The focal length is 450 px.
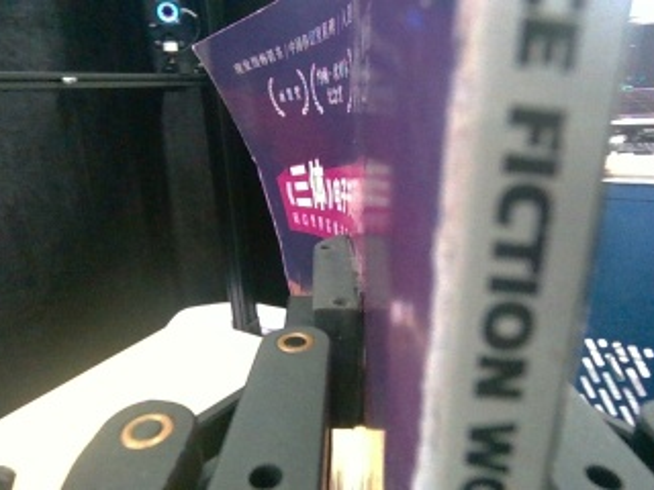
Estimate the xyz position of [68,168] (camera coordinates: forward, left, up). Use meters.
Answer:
(1.240, 0.719, 0.214)

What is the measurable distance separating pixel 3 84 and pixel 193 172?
613mm

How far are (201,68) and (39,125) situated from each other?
0.528 metres

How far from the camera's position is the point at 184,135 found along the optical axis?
1.538m

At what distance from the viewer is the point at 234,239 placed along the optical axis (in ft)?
5.389

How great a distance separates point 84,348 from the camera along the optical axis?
4.391ft

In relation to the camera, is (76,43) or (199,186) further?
(199,186)

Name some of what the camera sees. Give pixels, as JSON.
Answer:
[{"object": "book", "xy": [381, 154]}, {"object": "rack", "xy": [340, 305]}]

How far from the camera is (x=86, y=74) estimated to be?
1199mm

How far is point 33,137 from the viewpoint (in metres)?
1.158

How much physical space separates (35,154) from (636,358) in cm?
133.9

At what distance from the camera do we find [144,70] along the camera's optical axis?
4.649ft

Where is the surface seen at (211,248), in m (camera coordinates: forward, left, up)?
(1.671, 0.431, -0.012)

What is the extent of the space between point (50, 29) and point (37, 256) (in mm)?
599

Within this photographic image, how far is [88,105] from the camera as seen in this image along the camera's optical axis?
1.270 meters

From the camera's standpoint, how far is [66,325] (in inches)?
50.40

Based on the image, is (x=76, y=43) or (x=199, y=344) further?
(x=76, y=43)

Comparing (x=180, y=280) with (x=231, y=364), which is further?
(x=180, y=280)
